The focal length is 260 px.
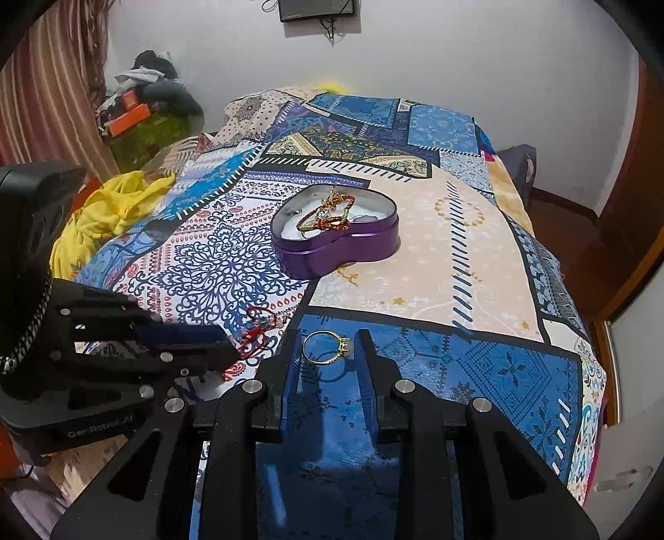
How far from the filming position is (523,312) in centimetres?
13.5

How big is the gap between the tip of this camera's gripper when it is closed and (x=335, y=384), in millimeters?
22

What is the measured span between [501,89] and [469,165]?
1.014 meters

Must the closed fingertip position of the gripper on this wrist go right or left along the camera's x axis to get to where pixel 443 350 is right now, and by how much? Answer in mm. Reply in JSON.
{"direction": "right", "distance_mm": 64}

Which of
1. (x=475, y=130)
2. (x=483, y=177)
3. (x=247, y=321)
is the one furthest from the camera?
(x=475, y=130)

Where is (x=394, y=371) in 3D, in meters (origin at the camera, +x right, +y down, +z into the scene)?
(0.026, 0.036, 0.088)

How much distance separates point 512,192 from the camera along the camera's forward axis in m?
0.432

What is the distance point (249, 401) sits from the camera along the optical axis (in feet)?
0.226

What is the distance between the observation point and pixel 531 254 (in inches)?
7.06

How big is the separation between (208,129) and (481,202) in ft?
6.031

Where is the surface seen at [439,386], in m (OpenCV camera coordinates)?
(0.059, 0.057, 0.112)

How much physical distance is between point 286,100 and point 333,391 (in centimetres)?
69.3

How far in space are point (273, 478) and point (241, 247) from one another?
187mm

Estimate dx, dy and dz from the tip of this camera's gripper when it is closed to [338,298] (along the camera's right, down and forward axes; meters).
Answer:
(0.009, -0.021, 0.039)

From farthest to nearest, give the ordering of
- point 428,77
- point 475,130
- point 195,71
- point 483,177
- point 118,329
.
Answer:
point 195,71, point 428,77, point 475,130, point 483,177, point 118,329

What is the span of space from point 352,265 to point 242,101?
2.247 feet

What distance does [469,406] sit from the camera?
0.205ft

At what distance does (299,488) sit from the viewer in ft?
0.285

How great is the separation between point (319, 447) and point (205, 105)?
1.904 meters

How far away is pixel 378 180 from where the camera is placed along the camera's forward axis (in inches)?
11.38

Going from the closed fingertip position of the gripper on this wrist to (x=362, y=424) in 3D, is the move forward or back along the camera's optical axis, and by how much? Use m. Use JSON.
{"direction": "back", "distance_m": 0.021}

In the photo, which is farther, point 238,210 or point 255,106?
point 255,106

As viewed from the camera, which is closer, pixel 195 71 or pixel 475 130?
pixel 475 130

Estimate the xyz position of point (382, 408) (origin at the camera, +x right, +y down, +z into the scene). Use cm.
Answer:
(1.8, 4.1, 7.1)

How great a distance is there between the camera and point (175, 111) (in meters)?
1.230

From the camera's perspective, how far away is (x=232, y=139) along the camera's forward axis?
1.832 ft

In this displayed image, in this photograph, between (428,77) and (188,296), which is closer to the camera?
(188,296)
